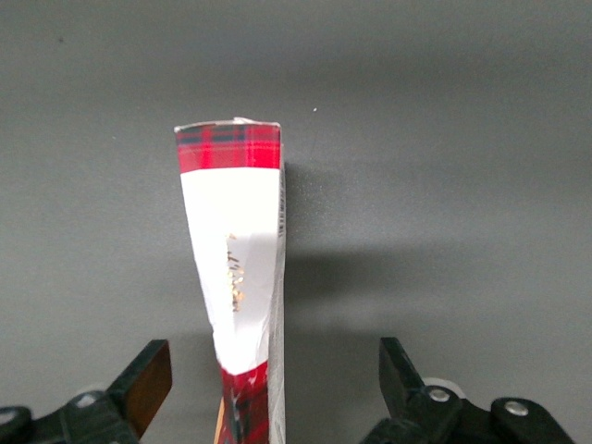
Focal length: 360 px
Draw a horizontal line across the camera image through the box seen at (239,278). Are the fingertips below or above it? below
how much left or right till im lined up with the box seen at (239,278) left: 0.011 m
